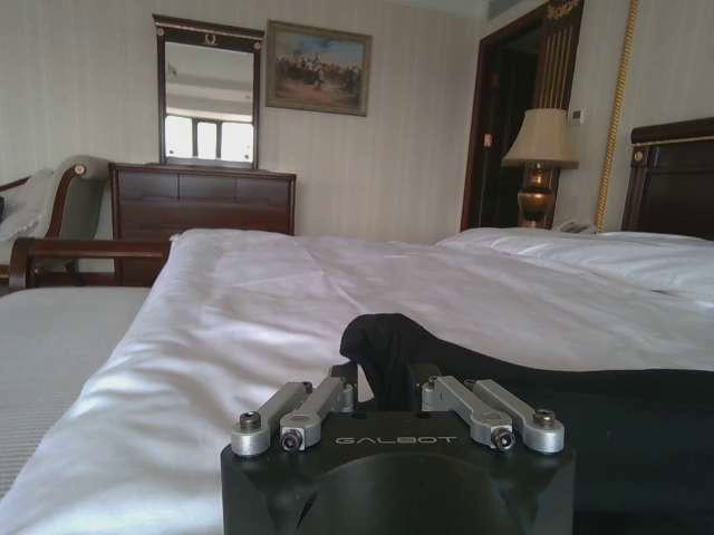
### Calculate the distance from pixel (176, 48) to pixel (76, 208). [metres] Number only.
1.328

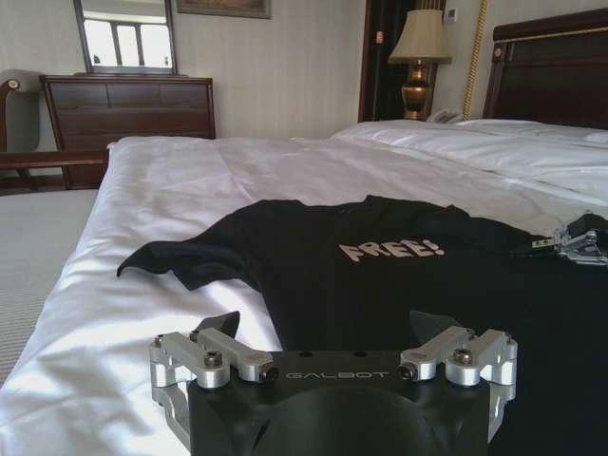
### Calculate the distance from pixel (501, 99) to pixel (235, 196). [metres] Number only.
2.117

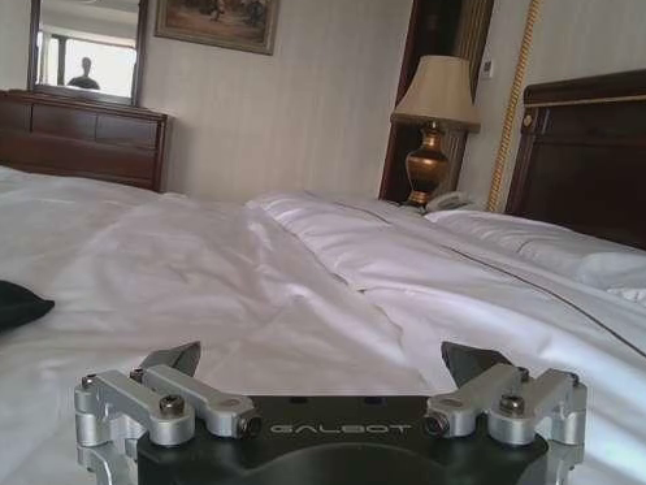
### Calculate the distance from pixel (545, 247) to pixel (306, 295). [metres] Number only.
0.842

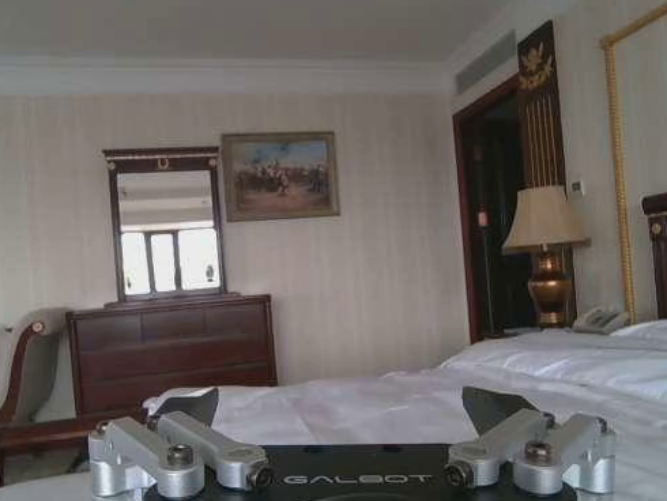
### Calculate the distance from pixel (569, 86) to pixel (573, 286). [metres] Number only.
1.075

